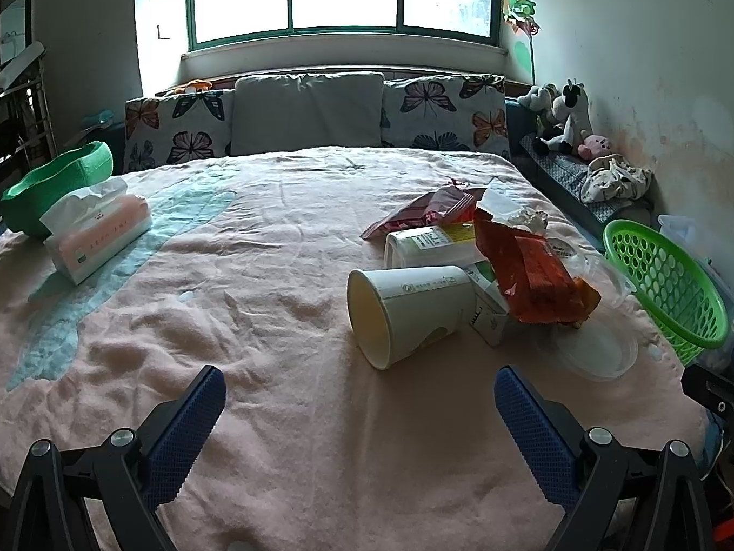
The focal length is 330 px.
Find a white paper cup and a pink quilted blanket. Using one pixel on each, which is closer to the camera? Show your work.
White paper cup: pixel (401, 310), depth ≈ 21.3 cm
Pink quilted blanket: pixel (380, 488), depth ≈ 16.8 cm
Compare the depths: 16.8 < 21.3
Closer: pink quilted blanket
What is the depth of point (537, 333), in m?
0.263
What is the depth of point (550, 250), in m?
0.270
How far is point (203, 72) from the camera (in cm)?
162.4
